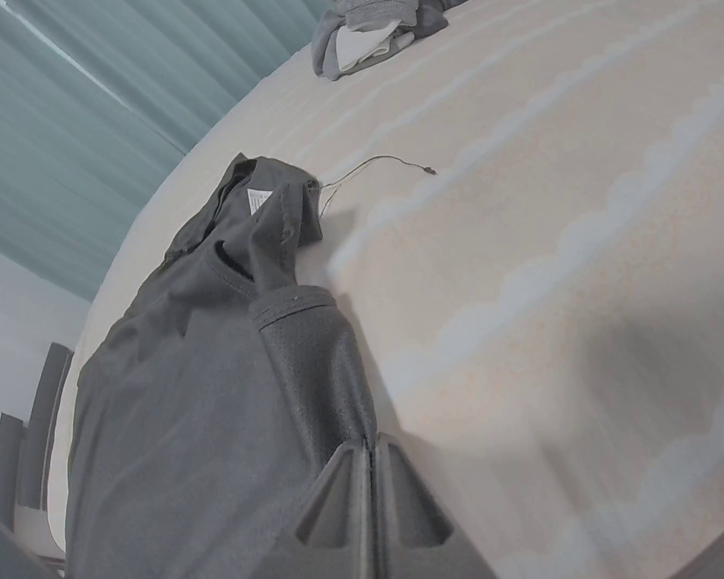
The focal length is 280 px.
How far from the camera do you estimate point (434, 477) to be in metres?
0.078

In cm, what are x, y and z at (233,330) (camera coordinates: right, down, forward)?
(-7.8, 2.5, 16.0)

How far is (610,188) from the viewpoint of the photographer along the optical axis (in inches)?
3.32

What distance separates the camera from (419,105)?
0.598ft

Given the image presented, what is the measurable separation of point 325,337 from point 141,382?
0.721 feet

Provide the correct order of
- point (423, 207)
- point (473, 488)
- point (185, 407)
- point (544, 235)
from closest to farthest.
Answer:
point (473, 488)
point (544, 235)
point (423, 207)
point (185, 407)

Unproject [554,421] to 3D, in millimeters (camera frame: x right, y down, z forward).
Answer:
(57, 39, 67)

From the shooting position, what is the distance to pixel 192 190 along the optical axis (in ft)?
1.605

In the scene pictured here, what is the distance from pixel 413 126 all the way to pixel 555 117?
91mm

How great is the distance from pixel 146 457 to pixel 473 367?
0.232m

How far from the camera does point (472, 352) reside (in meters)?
0.091

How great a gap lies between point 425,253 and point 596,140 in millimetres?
99

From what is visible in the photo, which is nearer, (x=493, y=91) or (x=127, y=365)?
(x=493, y=91)

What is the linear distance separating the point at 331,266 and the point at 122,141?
1841 millimetres

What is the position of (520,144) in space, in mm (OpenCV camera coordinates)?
(79, -72, 118)

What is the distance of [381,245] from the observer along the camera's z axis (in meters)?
0.137

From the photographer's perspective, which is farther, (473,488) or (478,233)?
(478,233)

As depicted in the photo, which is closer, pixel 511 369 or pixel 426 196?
pixel 511 369

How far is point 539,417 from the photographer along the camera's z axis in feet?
0.231

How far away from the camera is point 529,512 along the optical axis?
59 mm

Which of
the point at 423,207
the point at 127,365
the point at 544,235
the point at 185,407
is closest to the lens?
the point at 544,235

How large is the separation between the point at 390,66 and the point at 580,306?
1.001 feet

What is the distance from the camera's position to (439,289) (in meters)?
0.110
